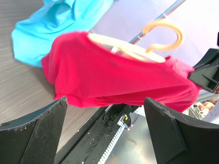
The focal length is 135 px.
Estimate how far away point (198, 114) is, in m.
1.244
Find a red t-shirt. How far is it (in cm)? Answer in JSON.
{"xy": [120, 78], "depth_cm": 31.6}
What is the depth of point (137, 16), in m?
0.702
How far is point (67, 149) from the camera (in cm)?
44.9
